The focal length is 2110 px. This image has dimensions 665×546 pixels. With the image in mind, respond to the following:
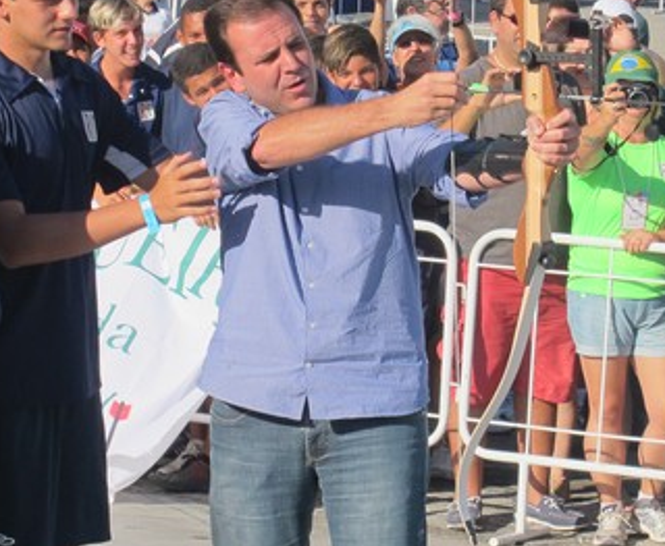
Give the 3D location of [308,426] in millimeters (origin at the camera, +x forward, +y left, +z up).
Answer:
(4864, 55, -355)

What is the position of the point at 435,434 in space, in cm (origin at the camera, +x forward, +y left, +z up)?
(849, -42, -66)

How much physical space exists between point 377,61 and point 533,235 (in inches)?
143

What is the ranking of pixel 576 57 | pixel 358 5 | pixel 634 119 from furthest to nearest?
pixel 358 5 → pixel 634 119 → pixel 576 57

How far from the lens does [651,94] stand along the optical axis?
7914 mm

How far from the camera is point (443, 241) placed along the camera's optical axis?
9058mm

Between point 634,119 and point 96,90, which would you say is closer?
point 96,90

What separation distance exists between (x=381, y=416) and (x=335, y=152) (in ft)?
2.03

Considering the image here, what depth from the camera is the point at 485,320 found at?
884 cm

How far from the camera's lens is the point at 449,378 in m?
8.86

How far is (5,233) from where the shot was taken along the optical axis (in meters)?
5.05

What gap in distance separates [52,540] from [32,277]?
660mm

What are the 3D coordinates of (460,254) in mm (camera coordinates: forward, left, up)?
(9234, -561, 82)

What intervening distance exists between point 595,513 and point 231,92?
4547mm

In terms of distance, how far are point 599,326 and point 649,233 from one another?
0.46m

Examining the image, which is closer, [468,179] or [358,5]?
[468,179]

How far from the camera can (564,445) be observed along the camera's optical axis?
8873 millimetres

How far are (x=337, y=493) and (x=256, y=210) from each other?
2.27ft

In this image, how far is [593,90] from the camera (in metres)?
4.76

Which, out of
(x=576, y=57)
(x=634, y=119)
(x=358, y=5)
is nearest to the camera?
(x=576, y=57)

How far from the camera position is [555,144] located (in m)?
4.53

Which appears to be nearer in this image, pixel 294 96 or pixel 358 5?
pixel 294 96

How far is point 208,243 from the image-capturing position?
8956mm
